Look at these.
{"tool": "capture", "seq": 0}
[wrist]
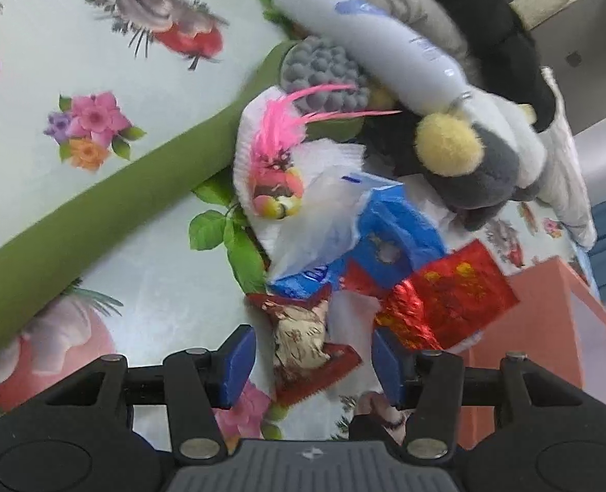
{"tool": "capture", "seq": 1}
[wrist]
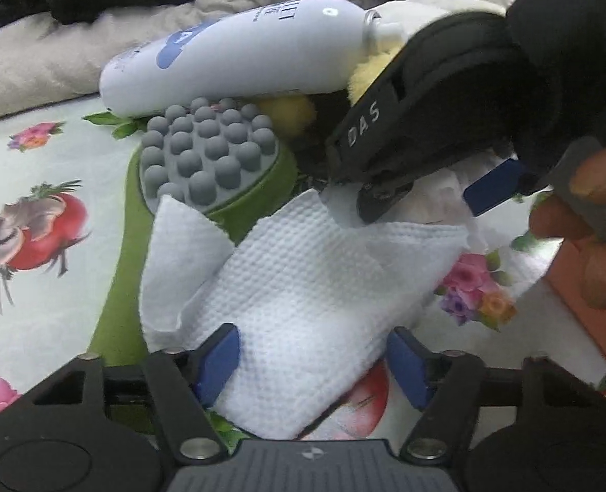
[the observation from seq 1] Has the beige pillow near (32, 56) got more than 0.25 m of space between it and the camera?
Yes

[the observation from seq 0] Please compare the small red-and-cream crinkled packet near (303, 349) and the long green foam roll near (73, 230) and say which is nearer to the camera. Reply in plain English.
Measured from the camera, the closer of the small red-and-cream crinkled packet near (303, 349) and the long green foam roll near (73, 230) is the long green foam roll.

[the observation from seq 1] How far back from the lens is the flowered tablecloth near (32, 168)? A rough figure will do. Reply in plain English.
The camera sees the flowered tablecloth near (32, 168) at a depth of 0.24 m.

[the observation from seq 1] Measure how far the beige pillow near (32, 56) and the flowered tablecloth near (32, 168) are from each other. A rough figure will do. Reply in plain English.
The straight-line distance between the beige pillow near (32, 56) and the flowered tablecloth near (32, 168) is 0.19 m.

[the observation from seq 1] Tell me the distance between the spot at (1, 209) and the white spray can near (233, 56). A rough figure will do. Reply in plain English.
The segment joining the spot at (1, 209) and the white spray can near (233, 56) has a length of 0.19 m.

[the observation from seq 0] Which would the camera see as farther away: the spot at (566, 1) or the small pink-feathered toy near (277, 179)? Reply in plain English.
Of the spot at (566, 1) and the small pink-feathered toy near (277, 179), the one sitting further away is the spot at (566, 1).

